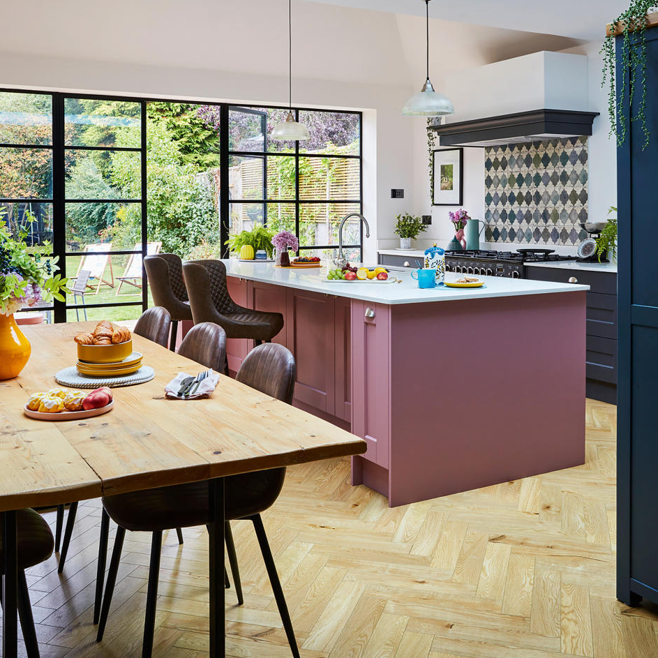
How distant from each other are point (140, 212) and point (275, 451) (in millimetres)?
5995

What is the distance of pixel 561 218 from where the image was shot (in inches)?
258

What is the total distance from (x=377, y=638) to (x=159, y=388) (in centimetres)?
100

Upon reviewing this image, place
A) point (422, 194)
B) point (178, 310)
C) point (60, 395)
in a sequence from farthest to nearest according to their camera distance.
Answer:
point (422, 194) → point (178, 310) → point (60, 395)

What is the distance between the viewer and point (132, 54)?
673 centimetres

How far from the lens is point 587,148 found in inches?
246

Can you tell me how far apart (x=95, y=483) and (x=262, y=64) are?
6.51m

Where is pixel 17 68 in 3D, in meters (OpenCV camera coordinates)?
(-2.65, -2.21, 6.37)

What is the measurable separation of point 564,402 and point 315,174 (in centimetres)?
495

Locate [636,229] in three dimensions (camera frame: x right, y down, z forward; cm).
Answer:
(96, -31, 234)

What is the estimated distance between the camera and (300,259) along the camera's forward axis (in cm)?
557

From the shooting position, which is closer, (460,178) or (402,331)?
(402,331)

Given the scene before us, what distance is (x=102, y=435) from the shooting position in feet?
5.69

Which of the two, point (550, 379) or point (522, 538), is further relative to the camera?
point (550, 379)

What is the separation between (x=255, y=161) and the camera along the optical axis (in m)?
7.70

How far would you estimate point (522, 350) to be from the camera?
3689 mm

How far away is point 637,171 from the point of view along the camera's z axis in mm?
2319

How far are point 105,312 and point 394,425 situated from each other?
461 centimetres

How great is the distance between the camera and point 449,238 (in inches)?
312

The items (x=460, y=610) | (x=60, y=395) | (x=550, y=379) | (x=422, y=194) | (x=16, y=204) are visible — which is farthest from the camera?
(x=422, y=194)

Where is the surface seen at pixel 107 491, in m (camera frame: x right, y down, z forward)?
(-0.42, 0.31, 1.43)

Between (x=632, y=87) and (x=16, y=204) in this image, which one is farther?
(x=16, y=204)

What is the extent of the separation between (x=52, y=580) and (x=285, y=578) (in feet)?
2.66
